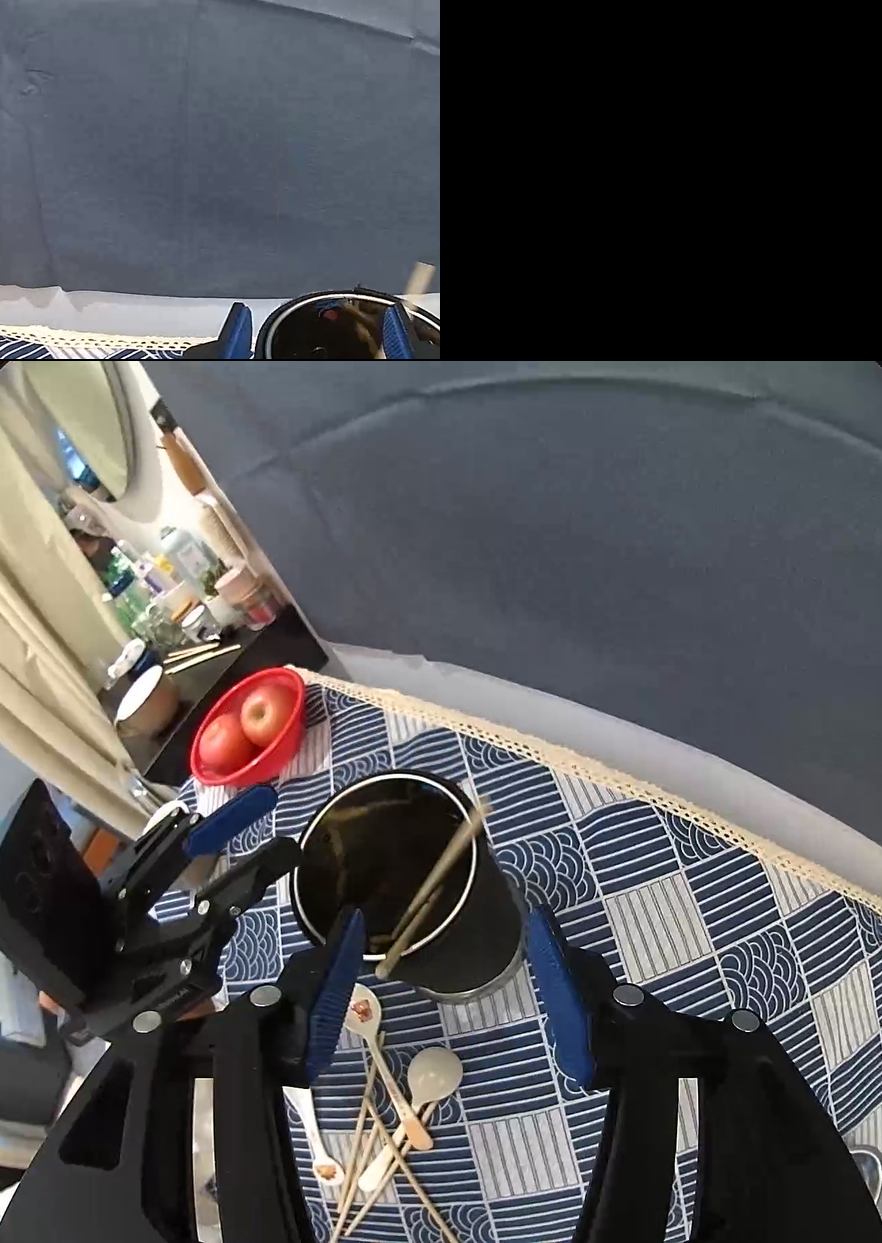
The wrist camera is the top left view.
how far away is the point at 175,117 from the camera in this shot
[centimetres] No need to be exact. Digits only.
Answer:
35
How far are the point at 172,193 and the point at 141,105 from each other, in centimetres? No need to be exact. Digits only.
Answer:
9
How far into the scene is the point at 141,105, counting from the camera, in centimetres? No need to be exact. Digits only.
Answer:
34
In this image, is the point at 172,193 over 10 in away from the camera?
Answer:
yep
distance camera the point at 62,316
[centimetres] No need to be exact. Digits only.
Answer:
41
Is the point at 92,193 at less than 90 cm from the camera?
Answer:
yep
